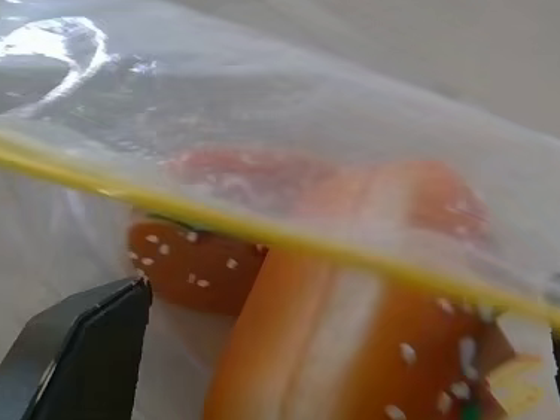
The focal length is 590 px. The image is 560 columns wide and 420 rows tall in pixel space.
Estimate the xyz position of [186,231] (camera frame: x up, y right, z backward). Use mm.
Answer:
(-5, -20, -129)

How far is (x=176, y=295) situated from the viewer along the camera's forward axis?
0.441 feet

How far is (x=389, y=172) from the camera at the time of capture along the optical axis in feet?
0.39

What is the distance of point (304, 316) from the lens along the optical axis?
0.316 ft

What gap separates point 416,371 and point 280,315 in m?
0.02

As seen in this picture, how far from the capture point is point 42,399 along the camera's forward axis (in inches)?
2.42

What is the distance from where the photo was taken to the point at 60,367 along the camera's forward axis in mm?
66

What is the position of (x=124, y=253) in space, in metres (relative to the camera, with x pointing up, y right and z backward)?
(-0.011, -0.038, -0.144)

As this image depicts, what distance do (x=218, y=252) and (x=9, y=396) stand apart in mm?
69

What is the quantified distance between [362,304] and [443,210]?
0.093ft

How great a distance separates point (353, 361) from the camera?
9.0 centimetres

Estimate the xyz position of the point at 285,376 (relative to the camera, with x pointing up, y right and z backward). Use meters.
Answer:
(-0.026, 0.001, -0.092)

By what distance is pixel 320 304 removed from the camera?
96mm

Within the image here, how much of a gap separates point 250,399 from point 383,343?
2.3cm

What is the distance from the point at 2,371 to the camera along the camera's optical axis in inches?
2.57

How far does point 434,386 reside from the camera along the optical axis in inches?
3.67
